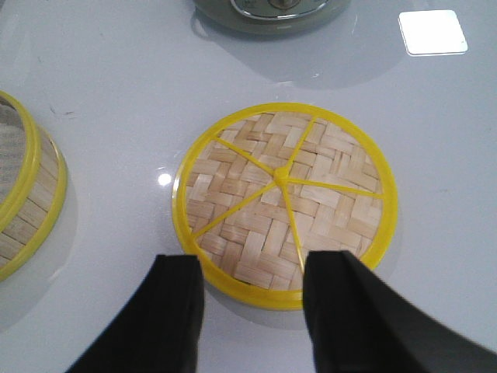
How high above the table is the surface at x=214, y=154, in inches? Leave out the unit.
1

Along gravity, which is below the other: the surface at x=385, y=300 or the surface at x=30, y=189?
surface at x=30, y=189

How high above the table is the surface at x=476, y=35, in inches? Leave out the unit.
0

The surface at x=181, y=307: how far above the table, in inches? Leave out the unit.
11

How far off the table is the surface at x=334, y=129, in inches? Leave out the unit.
1

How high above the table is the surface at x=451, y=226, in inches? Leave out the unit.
0

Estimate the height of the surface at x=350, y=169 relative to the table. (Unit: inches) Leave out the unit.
1

